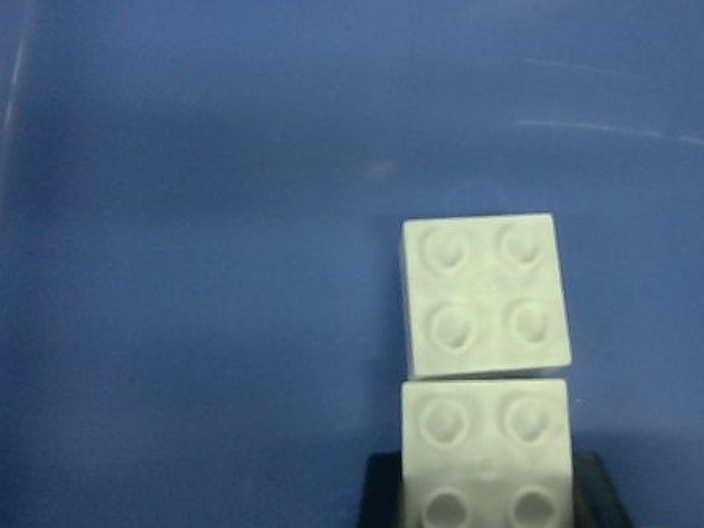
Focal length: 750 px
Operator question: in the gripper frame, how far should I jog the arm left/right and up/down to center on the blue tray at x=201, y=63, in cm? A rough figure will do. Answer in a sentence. The in-plane displacement from the gripper axis to the blue tray at x=201, y=63 amounts to 7 centimetres to the left and 10 centimetres up.
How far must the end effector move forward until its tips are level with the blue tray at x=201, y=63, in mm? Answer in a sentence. Only counting the approach direction, the blue tray at x=201, y=63 is forward of the fingertip plane by 31 millimetres.
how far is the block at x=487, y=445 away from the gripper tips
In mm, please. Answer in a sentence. Distance from the claw tips to the block at x=487, y=445 is estimated at 24 millimetres.
